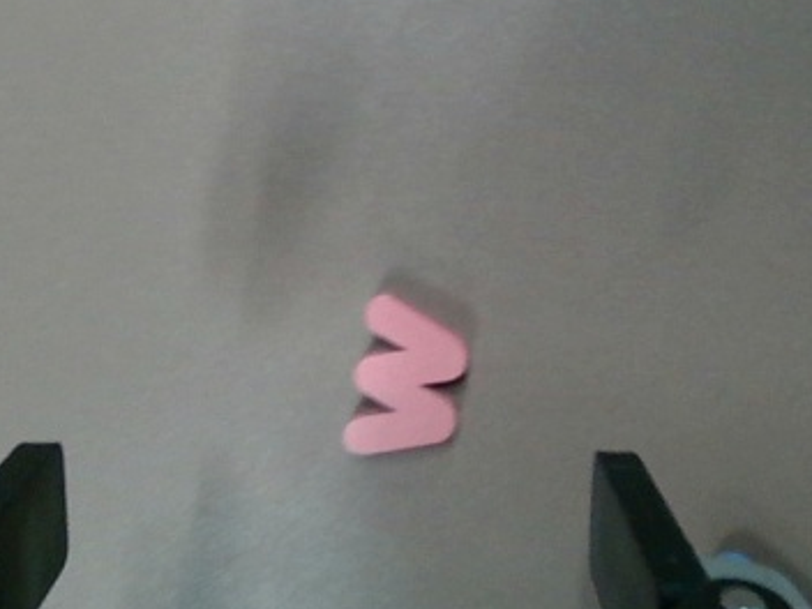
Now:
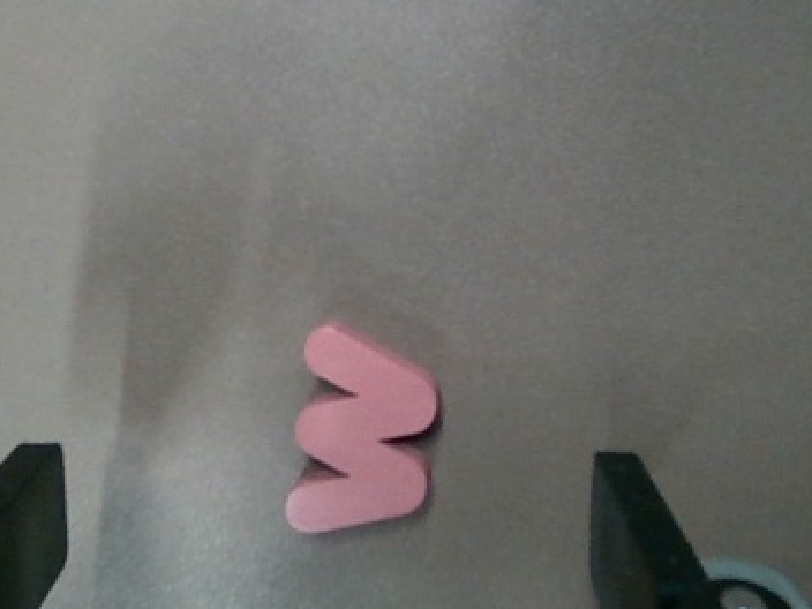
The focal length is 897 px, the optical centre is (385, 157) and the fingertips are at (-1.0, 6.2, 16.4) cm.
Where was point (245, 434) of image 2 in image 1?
[312, 377]
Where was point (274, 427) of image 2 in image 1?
[337, 372]
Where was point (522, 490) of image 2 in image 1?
[533, 430]
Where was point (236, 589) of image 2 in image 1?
[299, 498]
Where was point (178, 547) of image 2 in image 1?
[254, 464]
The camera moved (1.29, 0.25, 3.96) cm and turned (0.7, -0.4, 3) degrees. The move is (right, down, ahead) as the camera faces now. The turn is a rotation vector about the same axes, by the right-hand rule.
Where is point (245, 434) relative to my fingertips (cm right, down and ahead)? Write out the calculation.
In image 1: (312, 377)
Lens distortion: small
Corrected for the turn = (312, 377) rotated by (-0.7, 0.4, -3) degrees = (330, 392)
Parallax in x = 330 - 245 = 85 px
Pixels from centre = 330 - 385 = -55 px
Depth = (focal length * move right - pixels from centre * move ahead) / parallax = (897 * 1.29 - (-55) * 3.96) / 85 = (1157.13 - (-217.8)) / 85 = 1374.93 / 85 = 16.2 cm
Right of the camera = (x - centre x) * depth / focal length = (245 - 385) * 16.2 / 897 = -2.5 cm
Down from the camera = (y - centre y) * depth / focal length = (434 - 157) * 16.2 / 897 = 5.0 cm
From the fingertips = (right, down, depth) - fingertips = (-2.5, 5.0, 16.2) - (-1.0, 6.2, 16.4) = (-1.5, -1.2, -0.2) cm
Between the fingers? maybe
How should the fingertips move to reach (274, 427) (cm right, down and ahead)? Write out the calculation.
In image 1: (337, 372)
Lens distortion: small
Corrected for the turn = (337, 372) rotated by (-0.7, 0.4, -3) degrees = (355, 386)
Parallax in x = 355 - 274 = 81 px
Pixels from centre = 355 - 385 = -30 px
Depth = (focal length * move right - pixels from centre * move ahead) / parallax = (897 * 1.29 - (-30) * 3.96) / 81 = (1157.13 - (-118.8)) / 81 = 1275.93 / 81 = 15.8 cm
Right of the camera = (x - centre x) * depth / focal length = (274 - 385) * 15.8 / 897 = -2.0 cm
Down from the camera = (y - centre y) * depth / focal length = (427 - 157) * 15.8 / 897 = 4.8 cm
From the fingertips = (right, down, depth) - fingertips = (-2.0, 4.8, 15.8) - (-1.0, 6.2, 16.4) = (-1.0, -1.4, -0.6) cm
Between the fingers? maybe
